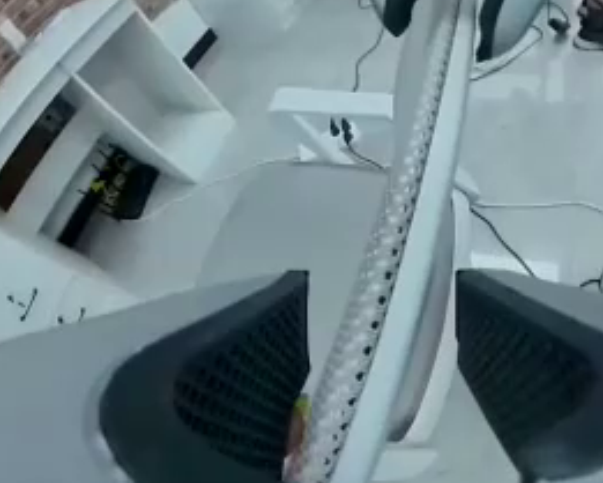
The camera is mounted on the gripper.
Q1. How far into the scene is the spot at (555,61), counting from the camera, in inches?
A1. About 34.5 in

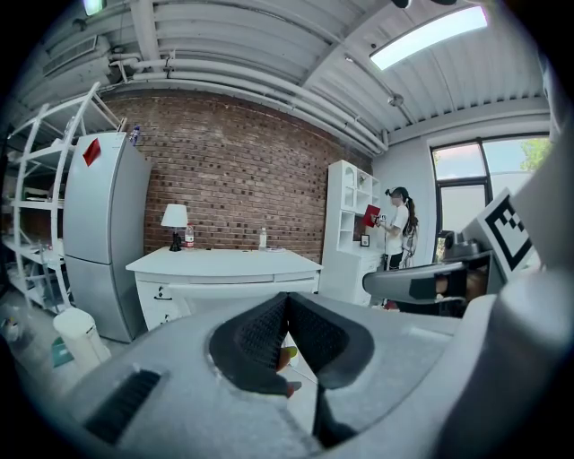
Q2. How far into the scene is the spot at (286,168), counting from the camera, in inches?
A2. About 63.3 in

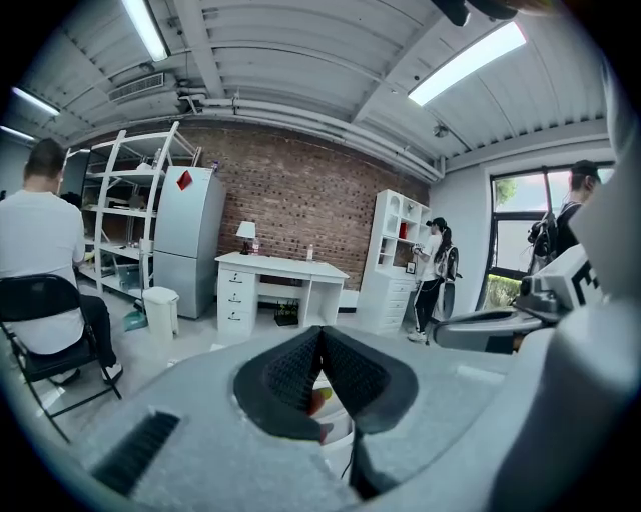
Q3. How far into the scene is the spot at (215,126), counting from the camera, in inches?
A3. About 61.2 in

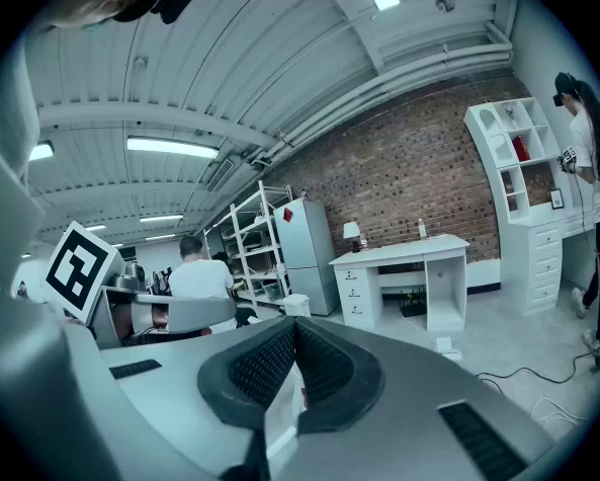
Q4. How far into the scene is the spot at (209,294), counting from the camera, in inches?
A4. About 38.5 in

